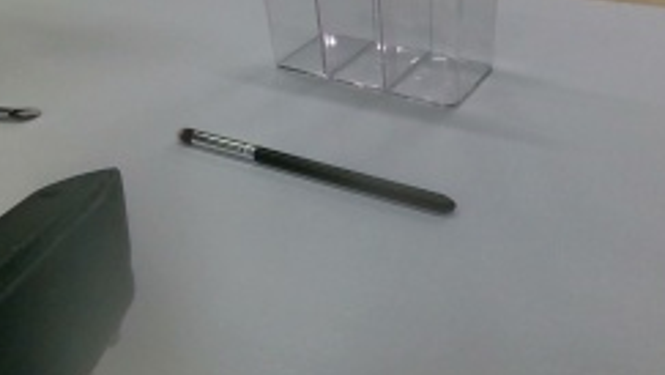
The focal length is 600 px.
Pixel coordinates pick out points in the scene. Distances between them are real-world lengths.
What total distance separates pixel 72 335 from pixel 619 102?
30.0cm

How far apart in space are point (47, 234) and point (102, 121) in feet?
0.964

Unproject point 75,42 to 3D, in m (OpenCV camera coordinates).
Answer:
(-0.190, -0.108, 0.444)

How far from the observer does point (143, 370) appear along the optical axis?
20.7 centimetres

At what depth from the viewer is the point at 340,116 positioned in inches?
12.70

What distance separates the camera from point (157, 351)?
21.3 cm

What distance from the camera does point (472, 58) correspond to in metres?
0.312

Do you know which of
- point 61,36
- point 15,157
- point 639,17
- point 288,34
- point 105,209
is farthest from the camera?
point 61,36

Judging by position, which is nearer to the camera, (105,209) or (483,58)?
(105,209)

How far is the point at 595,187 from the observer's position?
25.4 centimetres

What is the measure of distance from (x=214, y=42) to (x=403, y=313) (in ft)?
0.905

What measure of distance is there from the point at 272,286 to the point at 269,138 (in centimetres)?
10.4

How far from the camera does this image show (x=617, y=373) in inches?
7.27

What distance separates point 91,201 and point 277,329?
0.144 meters

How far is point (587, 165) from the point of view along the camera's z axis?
26.7cm

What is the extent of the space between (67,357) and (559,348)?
0.163 meters

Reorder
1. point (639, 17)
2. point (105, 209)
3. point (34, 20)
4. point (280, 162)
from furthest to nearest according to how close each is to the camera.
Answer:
point (34, 20)
point (639, 17)
point (280, 162)
point (105, 209)

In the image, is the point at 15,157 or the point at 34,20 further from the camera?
the point at 34,20

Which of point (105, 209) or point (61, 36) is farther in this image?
point (61, 36)

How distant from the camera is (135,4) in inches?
19.55

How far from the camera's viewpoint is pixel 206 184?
0.937 ft

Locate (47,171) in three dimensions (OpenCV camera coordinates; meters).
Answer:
(-0.145, -0.009, 0.310)

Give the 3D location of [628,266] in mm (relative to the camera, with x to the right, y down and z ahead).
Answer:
(110, 29, 217)
